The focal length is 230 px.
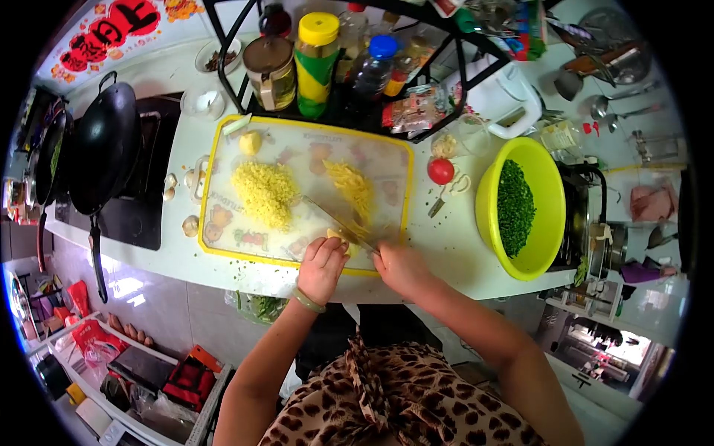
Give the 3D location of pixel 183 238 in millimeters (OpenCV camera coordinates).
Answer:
(-371, 38, 418)

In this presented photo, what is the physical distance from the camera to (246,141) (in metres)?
0.384

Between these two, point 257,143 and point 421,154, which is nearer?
point 257,143

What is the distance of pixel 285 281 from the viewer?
18.05 inches

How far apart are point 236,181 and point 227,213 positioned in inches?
2.87

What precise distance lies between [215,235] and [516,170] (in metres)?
0.782

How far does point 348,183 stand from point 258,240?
0.212 meters

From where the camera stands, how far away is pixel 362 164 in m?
0.465

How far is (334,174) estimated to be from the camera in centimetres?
44.7

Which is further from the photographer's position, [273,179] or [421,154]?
[421,154]

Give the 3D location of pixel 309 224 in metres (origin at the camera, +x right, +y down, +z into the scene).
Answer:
(-0.075, 0.005, 0.450)

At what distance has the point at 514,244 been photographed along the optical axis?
50.4 centimetres

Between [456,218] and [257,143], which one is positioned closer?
[257,143]

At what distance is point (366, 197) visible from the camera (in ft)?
1.432

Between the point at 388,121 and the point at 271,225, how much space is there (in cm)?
32.6

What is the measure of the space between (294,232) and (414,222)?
0.861ft

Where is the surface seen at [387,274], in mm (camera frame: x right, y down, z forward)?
(66, 87, 366)

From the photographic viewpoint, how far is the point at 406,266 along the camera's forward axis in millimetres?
356

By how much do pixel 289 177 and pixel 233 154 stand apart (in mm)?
131

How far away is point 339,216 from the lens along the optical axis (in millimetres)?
456

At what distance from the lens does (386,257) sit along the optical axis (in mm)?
371
